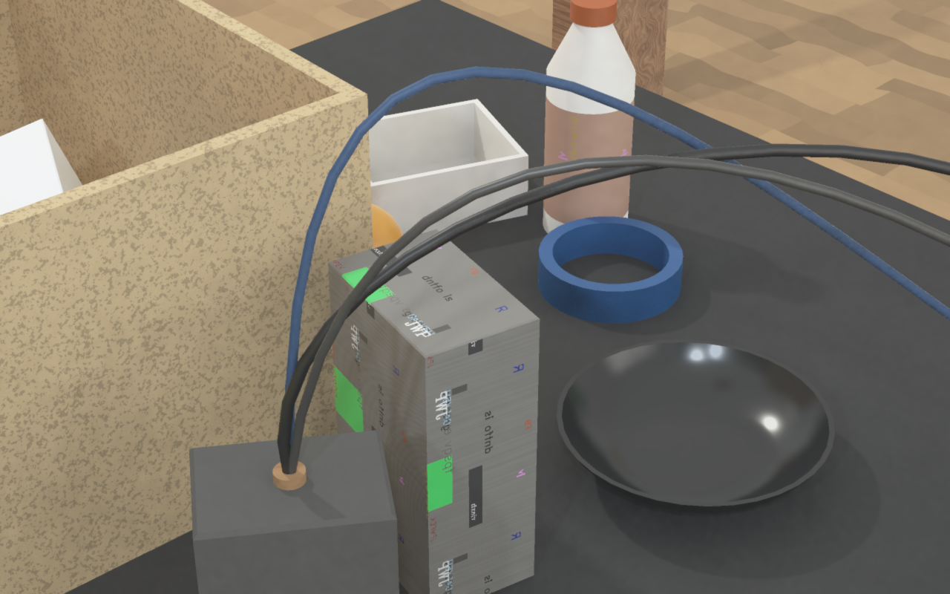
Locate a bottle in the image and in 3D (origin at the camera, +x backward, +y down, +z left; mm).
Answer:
(587, 119), at (-1152, -116, -73)

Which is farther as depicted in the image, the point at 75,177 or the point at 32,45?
the point at 32,45

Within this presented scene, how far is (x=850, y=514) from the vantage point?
38.08 inches

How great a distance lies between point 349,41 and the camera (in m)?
1.481

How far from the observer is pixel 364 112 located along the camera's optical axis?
0.911 meters

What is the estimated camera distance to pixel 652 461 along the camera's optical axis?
100.0 cm

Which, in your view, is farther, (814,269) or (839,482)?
(814,269)

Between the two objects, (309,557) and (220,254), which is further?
(220,254)

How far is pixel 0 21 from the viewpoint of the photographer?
3.919ft

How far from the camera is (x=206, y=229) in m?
0.874

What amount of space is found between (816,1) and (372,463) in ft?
8.137

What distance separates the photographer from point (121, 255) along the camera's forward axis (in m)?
0.846

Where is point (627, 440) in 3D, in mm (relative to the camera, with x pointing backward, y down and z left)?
(-1016, 82, -88)

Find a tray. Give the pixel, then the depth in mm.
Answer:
[438,150], 1291 mm

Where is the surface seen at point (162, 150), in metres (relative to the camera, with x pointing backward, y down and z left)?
(-1.091, -0.090, 0.193)

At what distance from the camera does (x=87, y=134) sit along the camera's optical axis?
1.169 metres

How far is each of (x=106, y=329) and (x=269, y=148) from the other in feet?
0.393

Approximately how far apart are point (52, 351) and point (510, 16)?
7.388 feet

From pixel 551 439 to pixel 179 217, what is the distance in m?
0.277
